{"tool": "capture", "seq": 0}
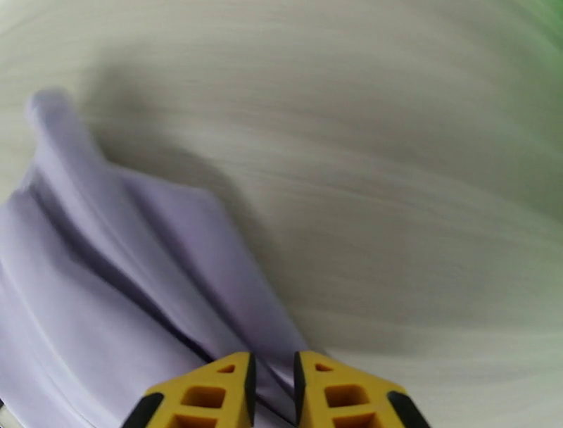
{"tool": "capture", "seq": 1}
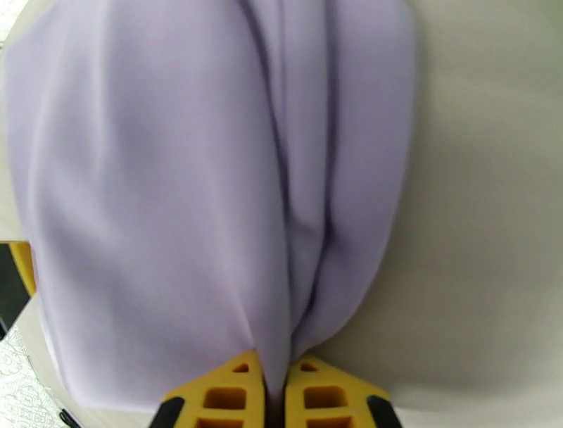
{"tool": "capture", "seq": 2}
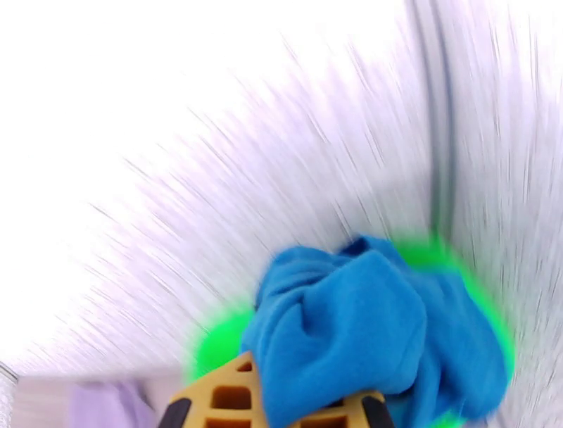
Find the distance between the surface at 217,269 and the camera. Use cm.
The depth is 36 cm.
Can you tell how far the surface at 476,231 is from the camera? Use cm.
Maybe 29 cm.
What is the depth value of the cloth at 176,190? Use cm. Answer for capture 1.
About 9 cm from the camera.
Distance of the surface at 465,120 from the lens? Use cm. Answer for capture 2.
24 cm, roughly.
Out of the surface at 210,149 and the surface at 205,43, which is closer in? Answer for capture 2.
The surface at 205,43 is closer to the camera.
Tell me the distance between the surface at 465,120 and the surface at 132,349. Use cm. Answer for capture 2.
Looks like 60 cm.
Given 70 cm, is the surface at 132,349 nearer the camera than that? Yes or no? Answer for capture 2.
yes
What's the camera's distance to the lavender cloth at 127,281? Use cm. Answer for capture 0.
10 cm or so.
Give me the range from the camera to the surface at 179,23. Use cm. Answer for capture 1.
Maybe 8 cm.
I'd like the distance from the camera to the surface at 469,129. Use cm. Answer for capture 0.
About 8 cm from the camera.
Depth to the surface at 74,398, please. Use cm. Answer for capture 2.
About 38 cm from the camera.
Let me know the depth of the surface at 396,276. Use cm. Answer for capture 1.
It's about 7 cm away.
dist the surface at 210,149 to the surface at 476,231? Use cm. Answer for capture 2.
Somewhere around 31 cm.
